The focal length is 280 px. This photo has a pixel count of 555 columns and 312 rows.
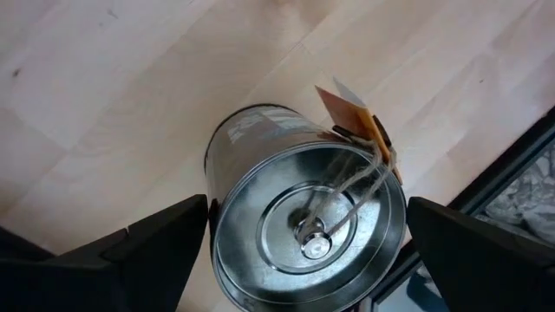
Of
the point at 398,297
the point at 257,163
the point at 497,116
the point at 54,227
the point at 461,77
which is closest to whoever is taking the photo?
the point at 257,163

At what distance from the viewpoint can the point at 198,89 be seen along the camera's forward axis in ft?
0.521

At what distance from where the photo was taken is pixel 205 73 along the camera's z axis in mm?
157

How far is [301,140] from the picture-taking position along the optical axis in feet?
0.310

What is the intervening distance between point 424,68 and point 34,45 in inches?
8.90

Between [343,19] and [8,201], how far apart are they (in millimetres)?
215

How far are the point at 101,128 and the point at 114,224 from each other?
60mm

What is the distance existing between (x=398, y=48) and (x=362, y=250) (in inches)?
5.36

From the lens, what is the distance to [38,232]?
161 millimetres

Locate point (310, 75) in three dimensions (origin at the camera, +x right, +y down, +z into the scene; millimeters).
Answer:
(19, -51, 174)

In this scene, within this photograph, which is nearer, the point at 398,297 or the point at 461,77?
the point at 461,77

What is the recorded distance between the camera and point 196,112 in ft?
0.533

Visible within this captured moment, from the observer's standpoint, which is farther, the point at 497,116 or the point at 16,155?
the point at 497,116

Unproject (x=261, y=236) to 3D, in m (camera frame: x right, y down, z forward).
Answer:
(-0.007, 0.028, 0.103)

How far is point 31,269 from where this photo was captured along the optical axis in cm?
4.1

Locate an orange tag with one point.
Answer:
(353,116)

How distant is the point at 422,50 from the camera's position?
188mm

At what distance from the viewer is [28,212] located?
156 millimetres
